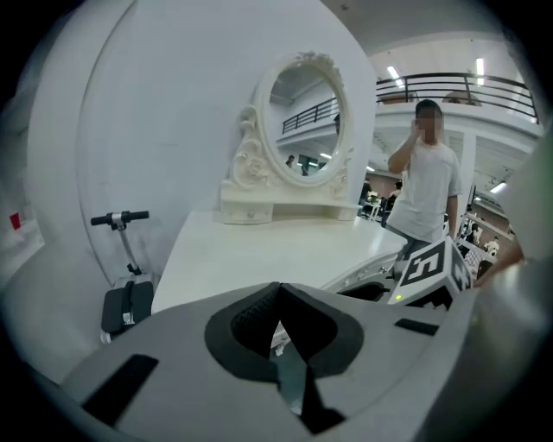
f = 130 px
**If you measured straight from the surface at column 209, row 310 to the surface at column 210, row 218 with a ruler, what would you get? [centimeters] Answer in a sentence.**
A straight line from the surface at column 209, row 310 to the surface at column 210, row 218 would be 42.8 cm long.

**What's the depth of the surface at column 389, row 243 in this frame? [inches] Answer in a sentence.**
The surface at column 389, row 243 appears at a camera distance of 18.4 in.

